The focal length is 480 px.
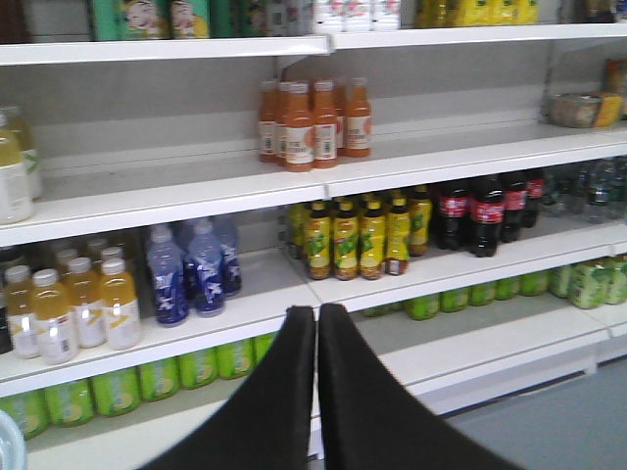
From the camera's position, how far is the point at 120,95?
1134 millimetres

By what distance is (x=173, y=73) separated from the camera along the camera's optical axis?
1159mm

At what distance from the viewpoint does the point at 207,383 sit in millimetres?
1269

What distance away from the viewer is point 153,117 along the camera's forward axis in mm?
1181

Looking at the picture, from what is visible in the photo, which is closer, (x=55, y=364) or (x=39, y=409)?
(x=55, y=364)

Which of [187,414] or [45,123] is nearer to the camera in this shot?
[45,123]

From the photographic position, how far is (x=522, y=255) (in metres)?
1.371

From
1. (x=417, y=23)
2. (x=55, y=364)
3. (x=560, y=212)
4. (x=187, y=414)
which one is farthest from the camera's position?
(x=560, y=212)

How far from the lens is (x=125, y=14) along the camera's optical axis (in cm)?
85.5

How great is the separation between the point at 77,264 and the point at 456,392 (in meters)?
1.015

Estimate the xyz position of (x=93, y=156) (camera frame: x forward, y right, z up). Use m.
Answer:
(1.160, -0.517, 0.153)

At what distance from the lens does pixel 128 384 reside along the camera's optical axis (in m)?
1.160

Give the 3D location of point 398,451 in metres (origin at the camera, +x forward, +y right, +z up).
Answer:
(0.061, 0.011, -0.029)

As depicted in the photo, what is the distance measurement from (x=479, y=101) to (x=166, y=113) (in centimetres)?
92.9

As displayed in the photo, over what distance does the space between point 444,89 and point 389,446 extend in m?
1.482

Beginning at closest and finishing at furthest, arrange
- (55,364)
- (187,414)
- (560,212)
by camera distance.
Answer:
(55,364) → (187,414) → (560,212)

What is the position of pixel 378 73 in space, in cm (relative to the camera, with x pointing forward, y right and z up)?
(133.5, 18.5, 40.3)

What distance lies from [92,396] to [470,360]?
3.209 feet

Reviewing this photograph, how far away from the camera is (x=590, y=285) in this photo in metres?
1.528

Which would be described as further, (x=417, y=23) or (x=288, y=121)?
(x=417, y=23)

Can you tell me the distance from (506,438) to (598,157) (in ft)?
2.572

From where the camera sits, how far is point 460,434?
0.218ft

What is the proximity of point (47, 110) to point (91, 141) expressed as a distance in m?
0.110
